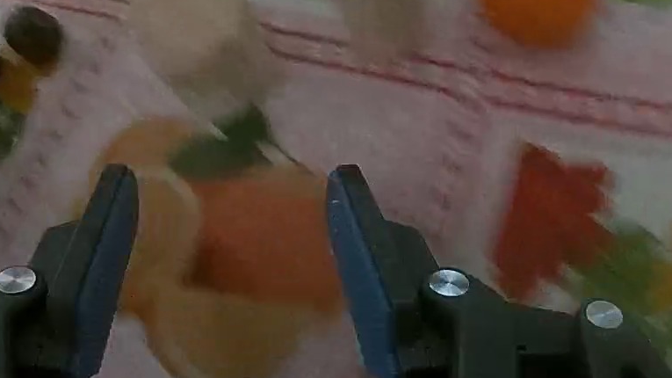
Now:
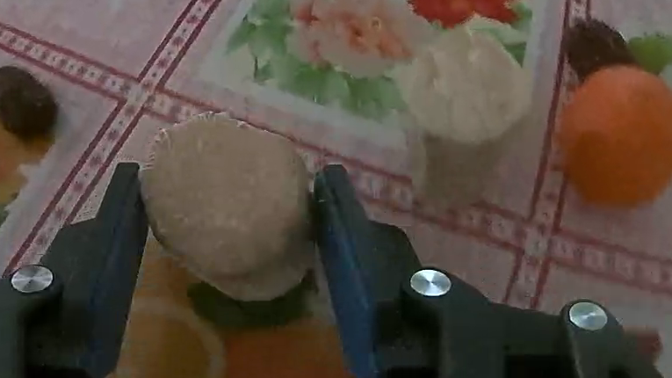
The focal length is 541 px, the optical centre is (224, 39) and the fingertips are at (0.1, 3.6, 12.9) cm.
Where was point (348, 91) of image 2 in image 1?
out of view
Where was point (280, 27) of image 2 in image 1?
out of view
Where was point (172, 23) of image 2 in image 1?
out of view
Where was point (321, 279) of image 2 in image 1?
[277, 131]
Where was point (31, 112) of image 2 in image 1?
[41, 37]
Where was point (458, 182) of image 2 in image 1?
[389, 39]
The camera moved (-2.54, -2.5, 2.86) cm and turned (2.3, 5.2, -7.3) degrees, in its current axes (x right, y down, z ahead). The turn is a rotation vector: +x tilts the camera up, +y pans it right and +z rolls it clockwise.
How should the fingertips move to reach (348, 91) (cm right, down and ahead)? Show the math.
Same point in image 1: out of view, so can't triangulate
Depth by eye ≈ 15.1 cm
Right of the camera = (x - centre x) × depth / focal length = (348 - 224) × 15.1 / 541 = 3.5 cm
Down from the camera = (y - centre y) × depth / focal length = (91 - 39) × 15.1 / 541 = 1.5 cm
Offset = (right, down, depth) - fingertips = (3.5, 1.5, 15.1) - (0.1, 3.6, 12.9) = (3.4, -2.1, 2.2) cm
Is that point where the fingertips would close? no
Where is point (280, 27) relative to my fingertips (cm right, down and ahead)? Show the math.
Same point in image 1: out of view, so can't triangulate
Depth by eye ≈ 17.0 cm
Right of the camera = (x - centre x) × depth / focal length = (280 - 224) × 17.0 / 541 = 1.8 cm
Down from the camera = (y - centre y) × depth / focal length = (27 - 39) × 17.0 / 541 = -0.4 cm
Offset = (right, down, depth) - fingertips = (1.8, -0.4, 17.0) - (0.1, 3.6, 12.9) = (1.7, -4.0, 4.1) cm
Is that point where the fingertips would close? no
